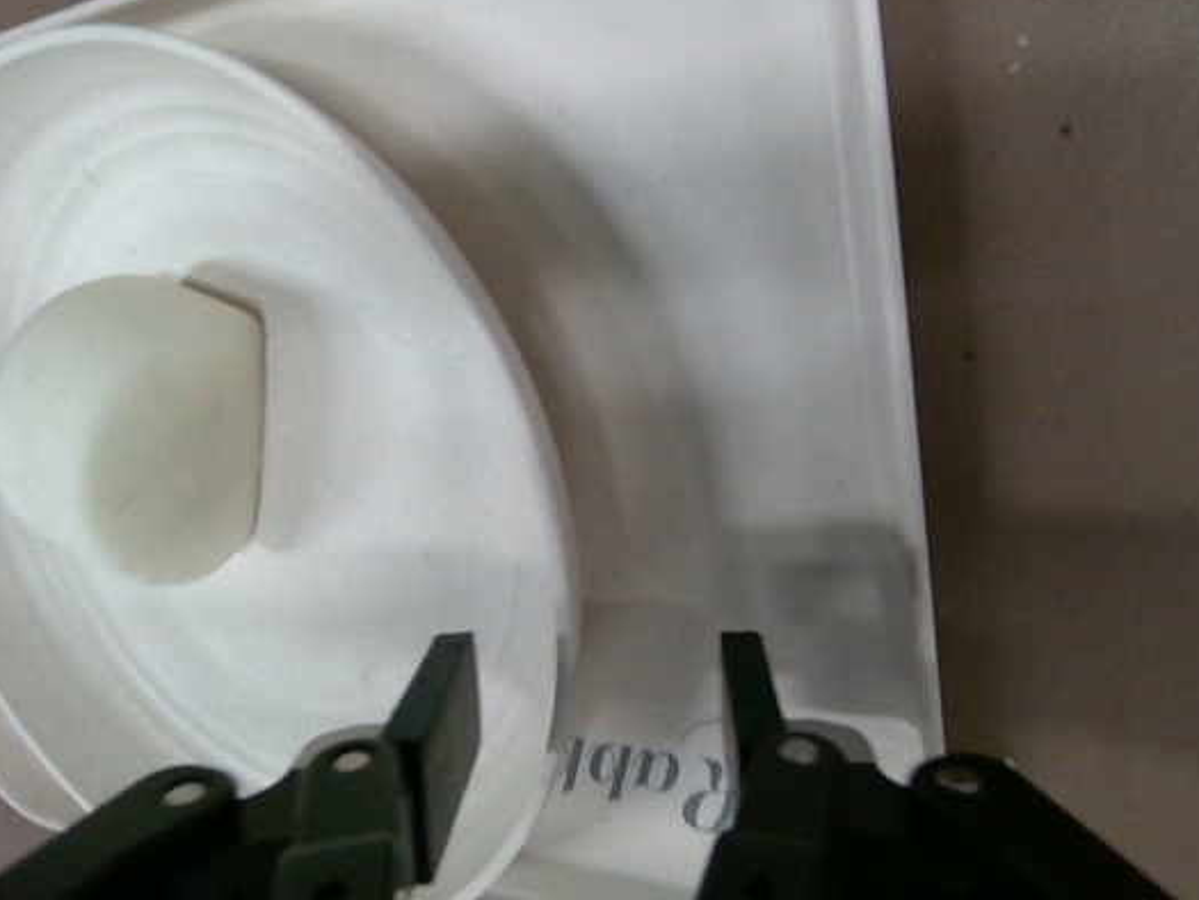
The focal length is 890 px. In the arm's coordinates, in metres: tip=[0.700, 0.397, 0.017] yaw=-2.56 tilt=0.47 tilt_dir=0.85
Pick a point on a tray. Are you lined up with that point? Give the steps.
Tray: at (741, 261)
Where the gripper would land: (633, 636)
Gap right in the picture: about 0.022 m
Gap up in the picture: about 0.077 m
Picture right, in the arm's axes = (cos(yaw), sin(yaw)) = (cos(-2.56), sin(-2.56)) = (-0.836, -0.549)
Picture up, in the arm's axes = (-sin(yaw), cos(yaw)) = (0.549, -0.836)
Move = gap right * picture right + gap up * picture up = 0.022 * (-0.836, -0.549) + 0.077 * (0.549, -0.836) = (0.024, -0.076) m
Target = tip + move = (0.700, 0.397) + (0.024, -0.076) = (0.724, 0.321) m
Distance to move = sqrt(0.024^2 + (-0.076)^2) = 0.080 m
Lined up (within 0.02 m)? 0.080 >= 0.02, so no
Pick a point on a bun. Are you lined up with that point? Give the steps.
Bun: at (124, 421)
Where the gripper would land: (633, 636)
Gap right in the picture: about -0.089 m
Gap up in the picture: about 0.045 m
Picture right, in the arm's axes = (cos(yaw), sin(yaw)) = (cos(-2.56), sin(-2.56)) = (-0.836, -0.549)
Picture up, in the arm's axes = (-sin(yaw), cos(yaw)) = (0.549, -0.836)
Move = gap right * picture right + gap up * picture up = -0.089 * (-0.836, -0.549) + 0.045 * (0.549, -0.836) = (0.099, 0.011) m
Target = tip + move = (0.700, 0.397) + (0.099, 0.011) = (0.799, 0.408) m
Distance to move = sqrt(0.099^2 + 0.011^2) = 0.100 m
Lined up (within 0.02 m)? 0.100 >= 0.02, so no
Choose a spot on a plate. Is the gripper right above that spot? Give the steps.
Plate: at (400, 446)
Where the gripper would land: (633, 636)
Gap right in the picture: about -0.054 m
Gap up in the picture: about 0.033 m
Picture right, in the arm's axes = (cos(yaw), sin(yaw)) = (cos(-2.56), sin(-2.56)) = (-0.836, -0.549)
Picture up, in the arm's axes = (-sin(yaw), cos(yaw)) = (0.549, -0.836)
Move = gap right * picture right + gap up * picture up = -0.054 * (-0.836, -0.549) + 0.033 * (0.549, -0.836) = (0.063, 0.002) m
Target = tip + move = (0.700, 0.397) + (0.063, 0.002) = (0.763, 0.399) m
Distance to move = sqrt(0.063^2 + 0.002^2) = 0.063 m
Lined up (within 0.02 m)? 0.063 >= 0.02, so no
